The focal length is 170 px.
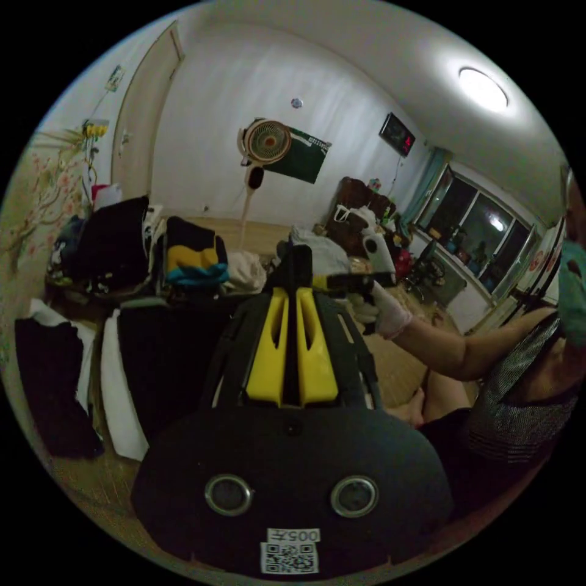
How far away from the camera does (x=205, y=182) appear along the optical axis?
196.3cm

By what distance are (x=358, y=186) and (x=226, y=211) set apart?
250.9 centimetres

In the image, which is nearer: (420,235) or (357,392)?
(357,392)

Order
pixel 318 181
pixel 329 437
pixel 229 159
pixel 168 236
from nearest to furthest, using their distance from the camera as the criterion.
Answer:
pixel 329 437
pixel 168 236
pixel 229 159
pixel 318 181

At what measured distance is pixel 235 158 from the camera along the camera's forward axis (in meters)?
1.898

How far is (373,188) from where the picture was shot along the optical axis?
3071mm

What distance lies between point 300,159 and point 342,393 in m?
3.134

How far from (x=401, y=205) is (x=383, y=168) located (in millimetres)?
1271

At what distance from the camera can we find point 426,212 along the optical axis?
3189mm

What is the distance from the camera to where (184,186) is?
1856 mm

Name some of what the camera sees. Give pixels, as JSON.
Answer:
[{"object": "fan", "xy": [267, 142]}]

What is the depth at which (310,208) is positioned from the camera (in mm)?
3031

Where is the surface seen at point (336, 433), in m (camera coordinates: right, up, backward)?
(0.013, -0.043, -0.044)

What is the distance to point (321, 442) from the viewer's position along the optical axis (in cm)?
4.2

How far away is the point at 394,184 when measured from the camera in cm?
307.7

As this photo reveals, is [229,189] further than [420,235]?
No

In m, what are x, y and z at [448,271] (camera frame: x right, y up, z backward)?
(3.579, 0.637, -3.023)

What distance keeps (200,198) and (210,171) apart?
42.4 centimetres
